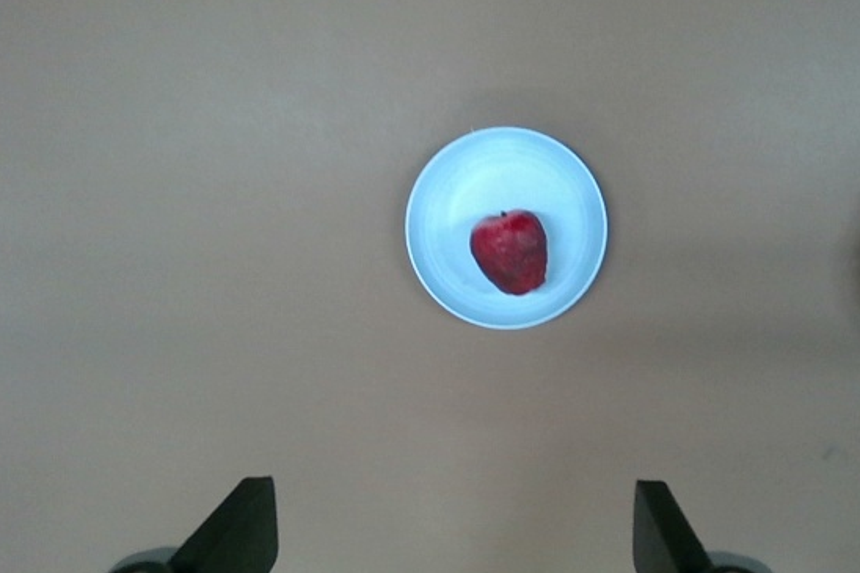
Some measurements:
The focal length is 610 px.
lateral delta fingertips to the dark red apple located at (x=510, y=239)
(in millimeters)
right by 26
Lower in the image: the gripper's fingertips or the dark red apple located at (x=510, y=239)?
The gripper's fingertips.
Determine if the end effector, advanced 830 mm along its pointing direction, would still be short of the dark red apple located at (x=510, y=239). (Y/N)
N.
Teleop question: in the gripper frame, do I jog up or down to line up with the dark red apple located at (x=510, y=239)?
up
